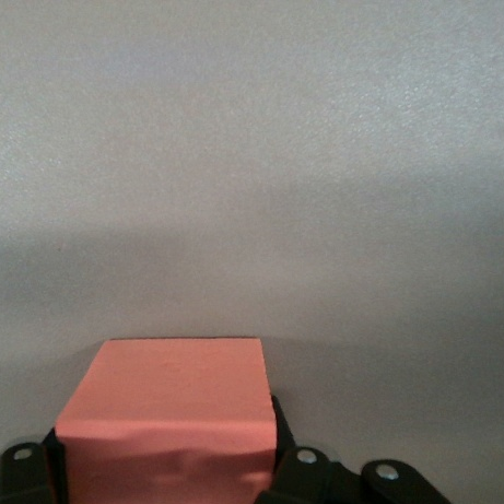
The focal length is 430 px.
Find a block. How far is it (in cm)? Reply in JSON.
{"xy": [165, 429], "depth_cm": 11.2}
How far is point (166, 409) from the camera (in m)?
0.118
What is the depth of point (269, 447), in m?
0.112
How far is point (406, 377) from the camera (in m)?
0.171
